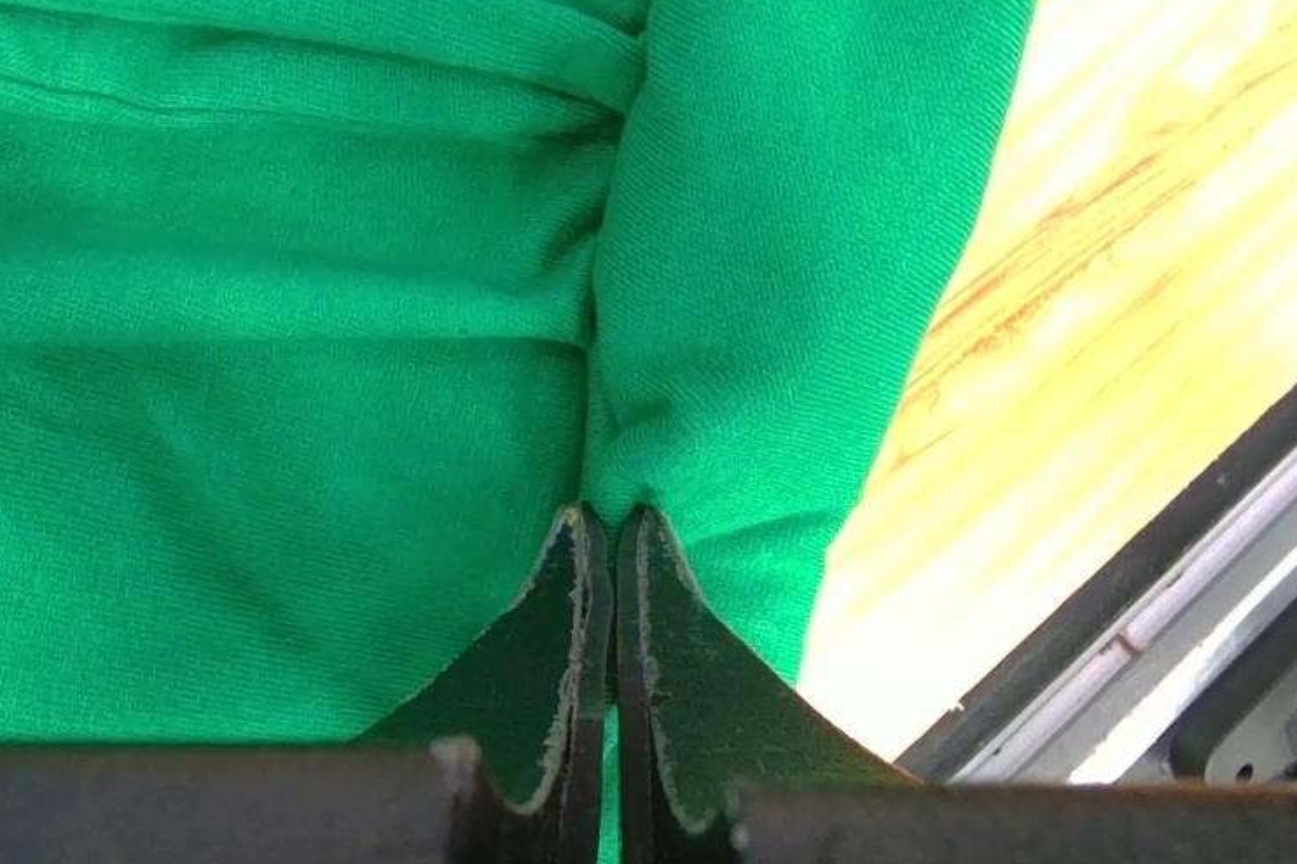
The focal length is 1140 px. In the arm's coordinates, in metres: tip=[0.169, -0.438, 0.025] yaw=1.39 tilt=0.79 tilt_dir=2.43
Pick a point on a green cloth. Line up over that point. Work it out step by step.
Green cloth: at (221, 170)
Going straight down, the gripper lands at: (580, 518)
Offset right in the picture ~ -0.045 m
Offset up in the picture ~ 0.048 m
Picture right, in the arm's axes = (cos(yaw), sin(yaw)) = (cos(1.39), sin(1.39)) = (0.180, 0.984)
Picture up, in the arm's axes = (-sin(yaw), cos(yaw)) = (-0.984, 0.180)
Move = offset right * picture right + offset up * picture up = -0.045 * (0.180, 0.984) + 0.048 * (-0.984, 0.180) = (-0.055, -0.036) m
New position = tip + move = (0.169, -0.438) + (-0.055, -0.036) = (0.114, -0.474) m
Length of the move = sqrt((-0.055)**2 + (-0.036)**2) = 0.066 m
Lined up before moving (within 0.02 m)? 0.066 >= 0.02, so no
